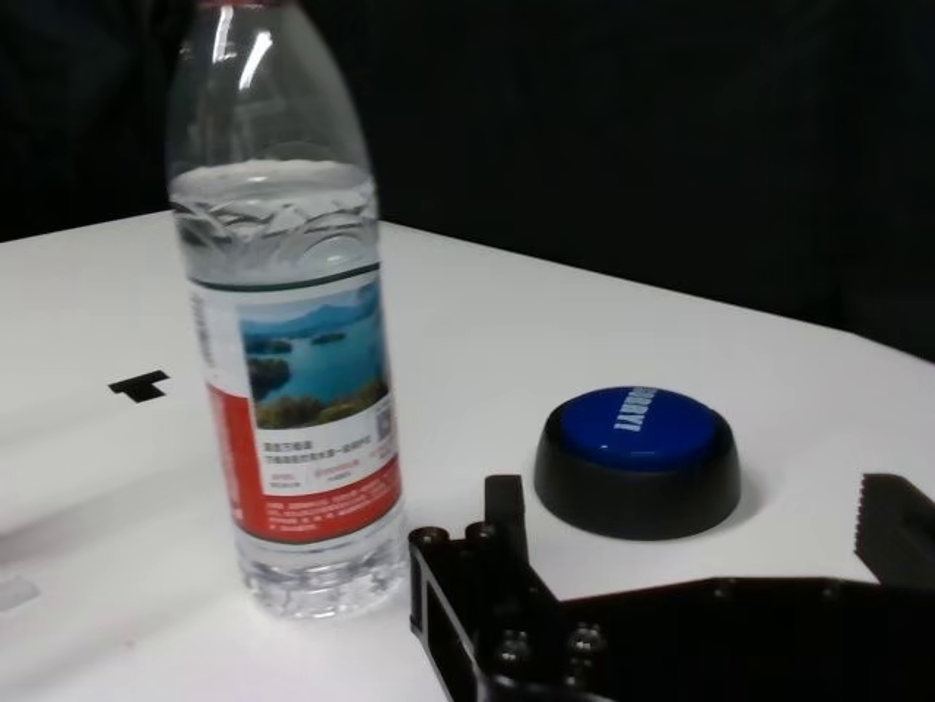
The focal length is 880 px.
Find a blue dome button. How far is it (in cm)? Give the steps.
Position in the image: (621, 427)
Edge pixels: (561, 428), (716, 428)
Apparent span = 716 - 561 = 155 px
Real span ≈ 6.4 cm
Distance = focal length · real span / apparent span = 880 · 6.4 / 155 = 36.3 cm
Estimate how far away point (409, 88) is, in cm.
72.5
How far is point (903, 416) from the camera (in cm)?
44.5
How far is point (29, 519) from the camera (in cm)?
38.3
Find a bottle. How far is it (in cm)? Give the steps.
Position in the image: (271, 183)
Edge pixels: (195, 321), (379, 286)
Apparent span = √((379 - 195)² + (321 - 286)²) = 187 px
Real span ≈ 5.7 cm
Distance = focal length · real span / apparent span = 880 · 5.7 / 187 = 26.8 cm
